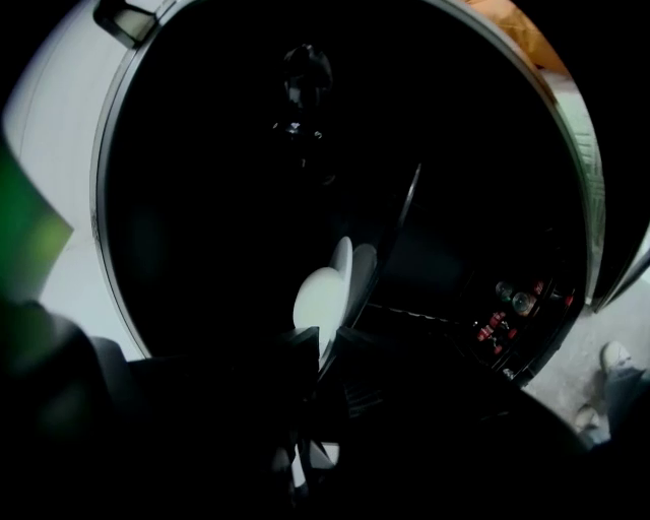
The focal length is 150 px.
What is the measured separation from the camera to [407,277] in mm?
366

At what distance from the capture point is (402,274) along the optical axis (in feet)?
1.193

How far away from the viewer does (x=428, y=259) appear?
0.352 meters

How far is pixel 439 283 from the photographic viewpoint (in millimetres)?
372

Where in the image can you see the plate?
(316,294)
